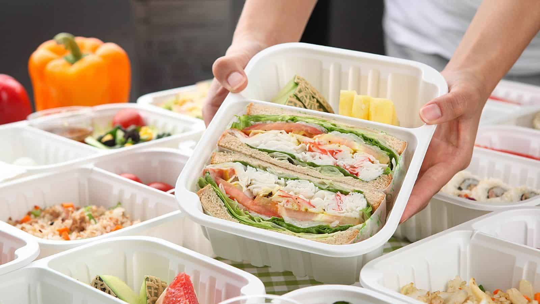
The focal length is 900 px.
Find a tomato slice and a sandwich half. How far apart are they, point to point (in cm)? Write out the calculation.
Tomato slice: at (285, 127), depth ≈ 66.2 cm
Sandwich half: at (285, 199), depth ≈ 59.9 cm
Gap in the image plane ≈ 4.9 cm
Depth gap = 66.2 - 59.9 = 6.3 cm
Distance = sqrt(gap in the image plane^2 + depth gap^2) = sqrt(4.9^2 + 6.3^2) = 8.0 cm
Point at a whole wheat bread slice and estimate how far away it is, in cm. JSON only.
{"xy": [259, 163], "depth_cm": 63.7}
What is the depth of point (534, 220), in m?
0.664
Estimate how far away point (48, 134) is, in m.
0.887
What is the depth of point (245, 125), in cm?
66.2
